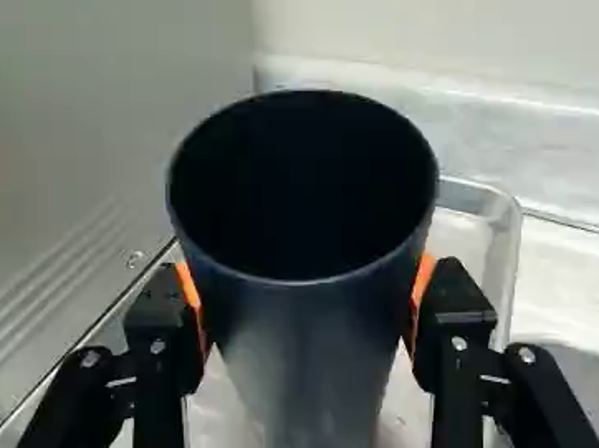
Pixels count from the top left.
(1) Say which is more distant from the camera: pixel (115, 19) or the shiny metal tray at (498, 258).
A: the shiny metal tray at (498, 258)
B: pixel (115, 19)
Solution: A: the shiny metal tray at (498, 258)
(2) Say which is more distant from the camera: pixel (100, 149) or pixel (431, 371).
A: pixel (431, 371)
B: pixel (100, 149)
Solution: B: pixel (100, 149)
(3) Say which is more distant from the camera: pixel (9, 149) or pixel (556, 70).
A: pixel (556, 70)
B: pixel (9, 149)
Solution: A: pixel (556, 70)
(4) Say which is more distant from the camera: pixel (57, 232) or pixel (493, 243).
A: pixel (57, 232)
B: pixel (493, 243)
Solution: B: pixel (493, 243)
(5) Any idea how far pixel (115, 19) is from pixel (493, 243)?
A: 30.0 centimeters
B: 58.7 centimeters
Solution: A: 30.0 centimeters
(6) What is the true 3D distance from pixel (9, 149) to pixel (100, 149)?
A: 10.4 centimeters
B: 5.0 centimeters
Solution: B: 5.0 centimeters
